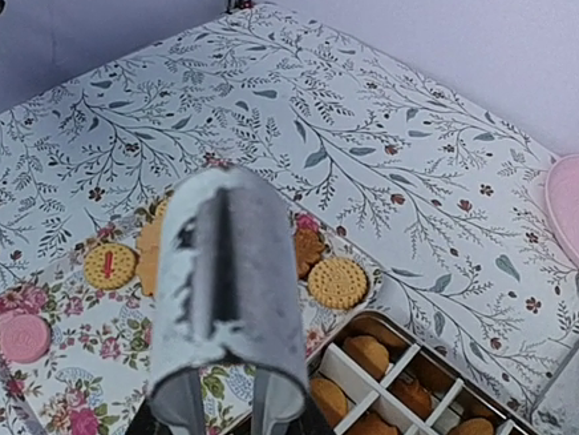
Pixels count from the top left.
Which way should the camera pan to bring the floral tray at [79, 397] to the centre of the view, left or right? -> Left
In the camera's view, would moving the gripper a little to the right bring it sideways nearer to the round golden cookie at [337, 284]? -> Yes
